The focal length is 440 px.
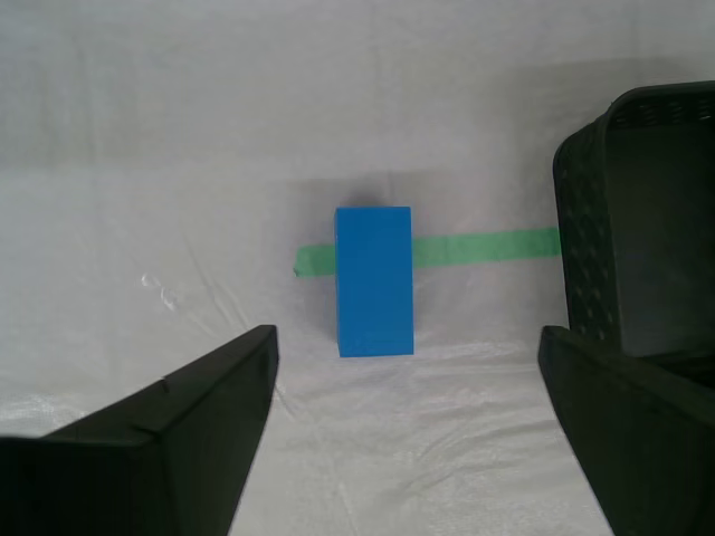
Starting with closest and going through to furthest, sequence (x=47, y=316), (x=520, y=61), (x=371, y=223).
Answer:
1. (x=371, y=223)
2. (x=47, y=316)
3. (x=520, y=61)

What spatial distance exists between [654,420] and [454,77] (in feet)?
0.83

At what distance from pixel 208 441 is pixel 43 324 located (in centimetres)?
24.3

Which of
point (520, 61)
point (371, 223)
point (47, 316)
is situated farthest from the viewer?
point (520, 61)

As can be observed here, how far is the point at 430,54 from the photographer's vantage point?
27.3cm

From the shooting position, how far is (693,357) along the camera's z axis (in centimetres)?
29.3

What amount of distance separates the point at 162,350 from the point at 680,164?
35.3 cm

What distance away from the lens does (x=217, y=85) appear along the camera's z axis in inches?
10.23

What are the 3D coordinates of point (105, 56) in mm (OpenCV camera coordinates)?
(-152, -125, 253)

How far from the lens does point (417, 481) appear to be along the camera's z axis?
277 millimetres

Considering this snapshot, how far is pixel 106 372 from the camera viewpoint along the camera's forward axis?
0.841ft

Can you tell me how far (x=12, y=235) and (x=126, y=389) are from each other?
4.33 inches

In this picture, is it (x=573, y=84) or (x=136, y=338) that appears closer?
(x=136, y=338)

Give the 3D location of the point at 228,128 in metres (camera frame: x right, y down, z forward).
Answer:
(-0.083, -0.085, 0.261)

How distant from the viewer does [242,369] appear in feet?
0.28

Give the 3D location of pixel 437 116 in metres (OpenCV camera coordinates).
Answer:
(0.044, -0.097, 0.274)

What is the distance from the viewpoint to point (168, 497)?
0.06 metres

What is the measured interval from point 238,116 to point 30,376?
19.4 cm

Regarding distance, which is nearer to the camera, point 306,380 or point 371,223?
point 371,223

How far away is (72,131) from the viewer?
252 millimetres

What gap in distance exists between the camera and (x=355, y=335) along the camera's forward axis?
0.23 meters

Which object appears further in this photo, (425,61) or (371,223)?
(425,61)

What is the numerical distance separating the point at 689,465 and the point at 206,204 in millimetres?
253
